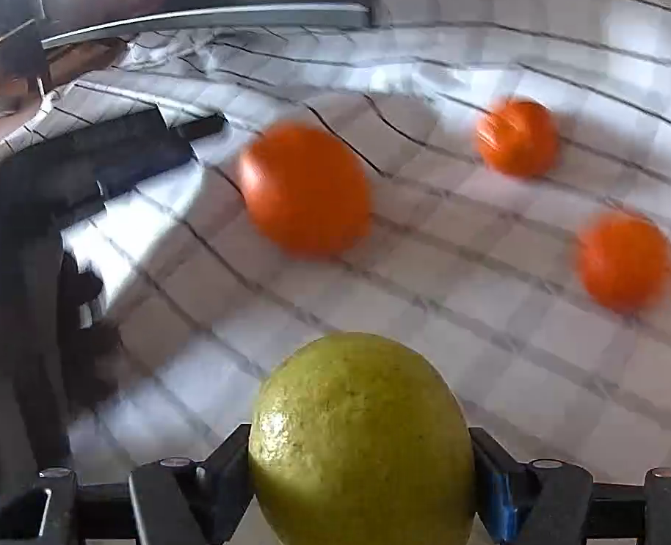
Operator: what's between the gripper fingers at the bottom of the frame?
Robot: a yellow-green, lemon-like fruit
Operator: What depth does the camera see the yellow-green lemon @ (x=363, y=460) at? In m, please. Just the number.
Robot: 0.100
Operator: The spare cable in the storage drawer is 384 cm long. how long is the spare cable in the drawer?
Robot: The spare cable is 384 cm long.
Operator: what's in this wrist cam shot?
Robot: A gripper is holding a yellow-green fruit above a white checked cloth with three orange fruits on it, and there's dark equipment on the left.
